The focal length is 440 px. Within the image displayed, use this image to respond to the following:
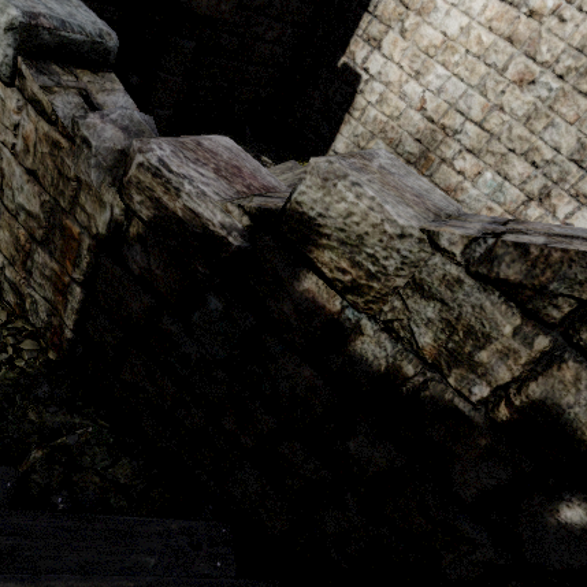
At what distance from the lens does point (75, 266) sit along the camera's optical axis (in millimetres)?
3231

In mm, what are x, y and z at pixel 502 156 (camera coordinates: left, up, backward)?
(-4461, 2902, -9895)

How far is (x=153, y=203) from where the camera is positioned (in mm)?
2581

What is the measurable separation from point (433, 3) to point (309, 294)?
10.1 m

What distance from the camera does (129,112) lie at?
2.91m

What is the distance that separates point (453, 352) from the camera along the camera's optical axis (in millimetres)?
2017

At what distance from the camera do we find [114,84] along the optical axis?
134 inches

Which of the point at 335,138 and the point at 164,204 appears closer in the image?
the point at 164,204

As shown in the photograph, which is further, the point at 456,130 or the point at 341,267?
the point at 456,130

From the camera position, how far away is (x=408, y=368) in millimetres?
2145

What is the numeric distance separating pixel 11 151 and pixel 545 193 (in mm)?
9880

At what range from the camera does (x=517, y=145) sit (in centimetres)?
971

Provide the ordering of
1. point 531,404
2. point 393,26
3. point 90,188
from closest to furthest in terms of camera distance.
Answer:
point 531,404, point 90,188, point 393,26

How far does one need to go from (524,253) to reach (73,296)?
10.1ft

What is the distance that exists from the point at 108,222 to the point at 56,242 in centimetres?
67

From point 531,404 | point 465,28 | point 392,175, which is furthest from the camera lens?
point 465,28

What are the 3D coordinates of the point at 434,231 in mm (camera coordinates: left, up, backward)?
(-591, 255, -1914)

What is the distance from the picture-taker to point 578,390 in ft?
5.96

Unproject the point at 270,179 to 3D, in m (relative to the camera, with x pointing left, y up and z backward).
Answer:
(0.16, 0.75, -2.96)

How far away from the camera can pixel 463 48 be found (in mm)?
9750

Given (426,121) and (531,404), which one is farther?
(426,121)

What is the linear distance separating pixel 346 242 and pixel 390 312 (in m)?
0.39

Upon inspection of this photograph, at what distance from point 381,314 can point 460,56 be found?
970cm
